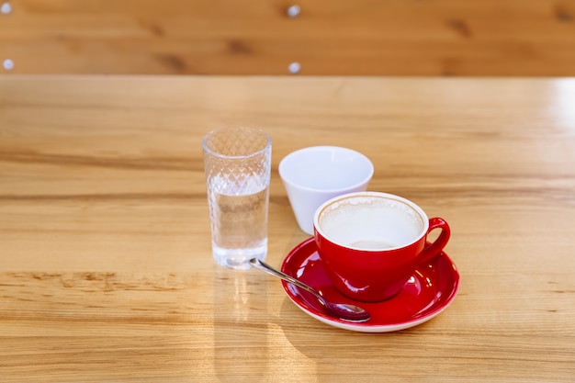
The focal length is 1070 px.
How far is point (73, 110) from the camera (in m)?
1.246
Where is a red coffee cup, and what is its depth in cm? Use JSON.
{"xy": [374, 242], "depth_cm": 92.5}
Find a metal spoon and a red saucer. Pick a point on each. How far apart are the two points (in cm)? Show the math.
Metal spoon: pixel (328, 306), depth ≈ 87.1 cm
Red saucer: pixel (382, 313), depth ≈ 87.1 cm
Gap across the image ≈ 4.4 cm
Depth gap = 87.1 - 87.1 = 0.0 cm
Distance = √(gap across the image² + depth gap²) = √(4.4² + 0.0²) = 4.4 cm
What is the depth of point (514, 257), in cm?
94.9
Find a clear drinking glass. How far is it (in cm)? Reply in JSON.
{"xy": [237, 193], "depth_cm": 93.3}
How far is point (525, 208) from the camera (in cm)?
102.8
